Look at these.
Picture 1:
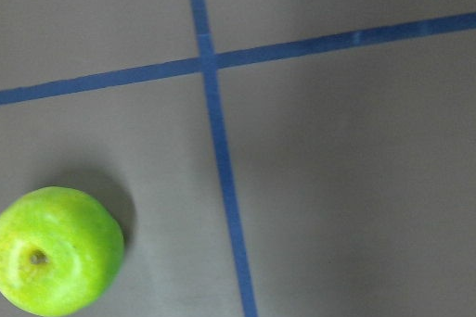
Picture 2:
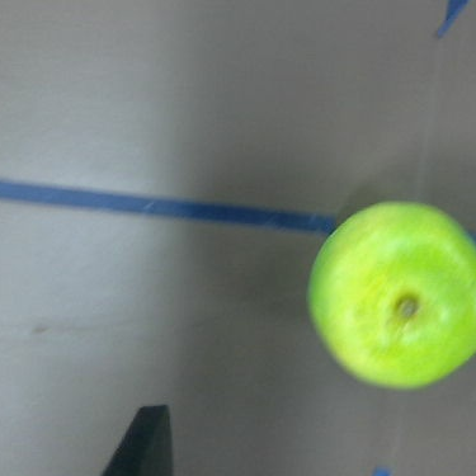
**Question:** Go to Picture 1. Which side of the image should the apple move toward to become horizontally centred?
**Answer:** right

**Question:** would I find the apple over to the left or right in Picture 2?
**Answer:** right

